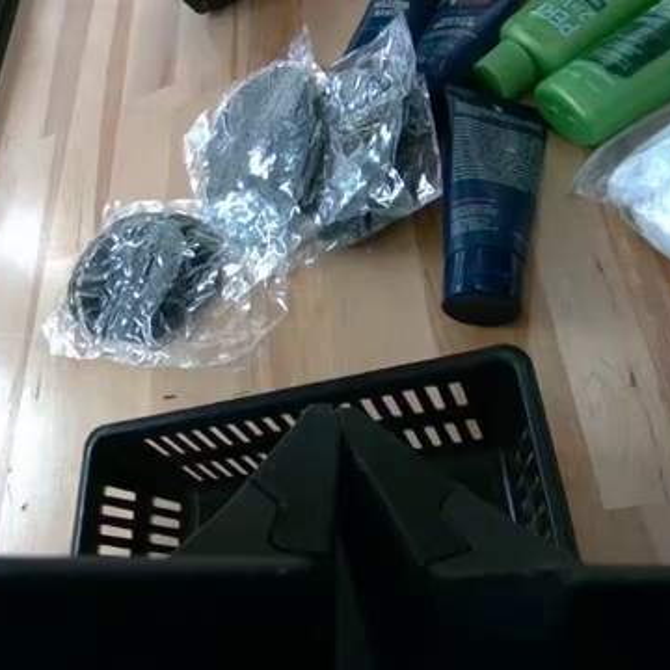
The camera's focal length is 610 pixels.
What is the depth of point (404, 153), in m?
0.235
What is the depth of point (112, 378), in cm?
30.4
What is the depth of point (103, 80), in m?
0.431
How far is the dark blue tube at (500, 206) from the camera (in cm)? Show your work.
True size ≈ 3.3 cm
Edge pixels: (446, 205), (535, 207)
Size in the image = sqrt((535 - 446)^2 + (207 - 205)^2) = 89 px
Depth = focal length * true size / size in the image = 610 * 3.3 / 89 = 22.6 cm
